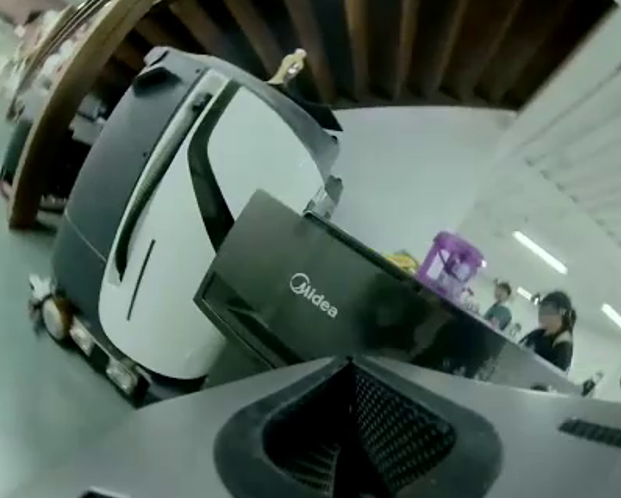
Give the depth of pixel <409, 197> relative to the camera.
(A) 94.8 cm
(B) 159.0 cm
(B)
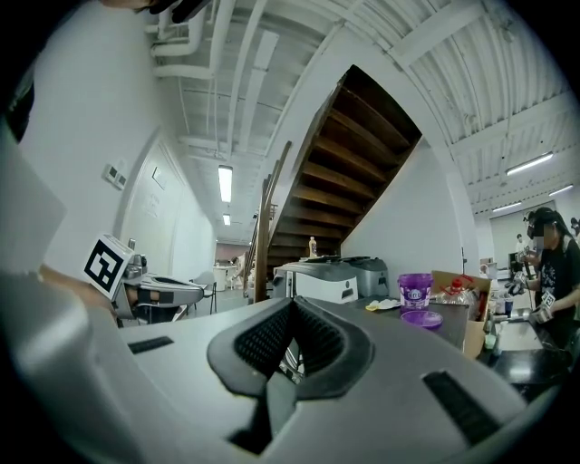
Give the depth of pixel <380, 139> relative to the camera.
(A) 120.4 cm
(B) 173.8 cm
(A)
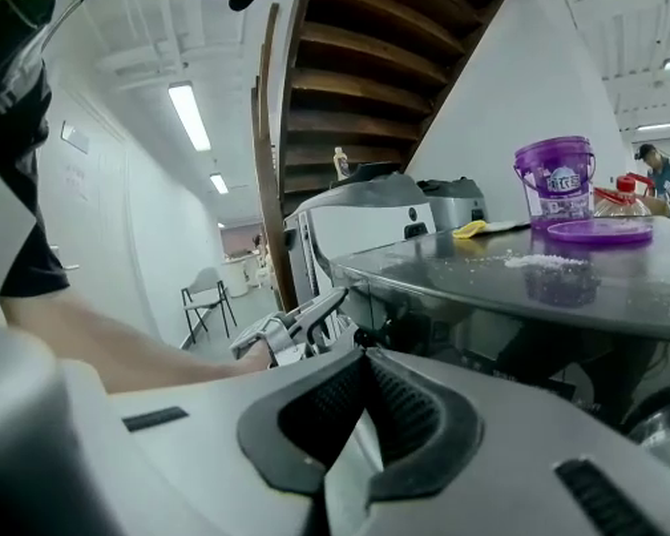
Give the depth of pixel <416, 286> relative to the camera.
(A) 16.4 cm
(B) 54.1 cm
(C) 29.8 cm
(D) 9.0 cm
(A)
